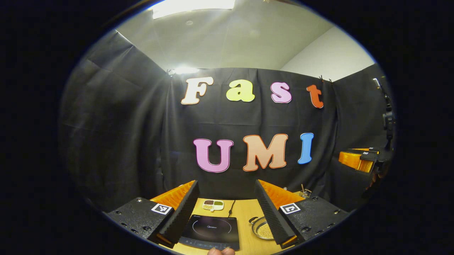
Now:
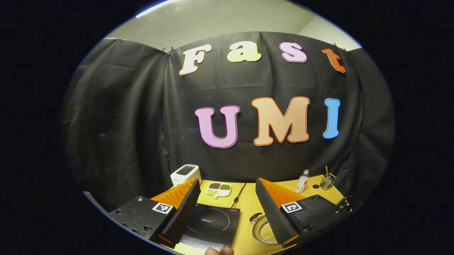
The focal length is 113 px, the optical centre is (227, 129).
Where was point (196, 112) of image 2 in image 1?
[195, 141]
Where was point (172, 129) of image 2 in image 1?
[170, 153]
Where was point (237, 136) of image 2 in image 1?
[229, 163]
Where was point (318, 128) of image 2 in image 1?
[294, 156]
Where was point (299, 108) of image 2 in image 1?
[279, 143]
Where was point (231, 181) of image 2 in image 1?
[223, 199]
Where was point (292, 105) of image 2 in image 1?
[273, 141]
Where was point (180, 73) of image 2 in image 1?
[182, 102]
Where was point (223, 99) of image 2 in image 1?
[220, 133]
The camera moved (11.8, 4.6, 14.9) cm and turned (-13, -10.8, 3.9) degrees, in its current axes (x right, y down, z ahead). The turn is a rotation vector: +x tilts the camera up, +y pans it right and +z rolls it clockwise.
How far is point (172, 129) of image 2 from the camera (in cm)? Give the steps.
Match in image 1: (170, 153)
Lens distortion: too large to triangulate
Depth: about 76.5 cm
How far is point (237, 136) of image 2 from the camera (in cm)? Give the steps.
Match in image 1: (229, 163)
Lens distortion: too large to triangulate
Depth: about 64.8 cm
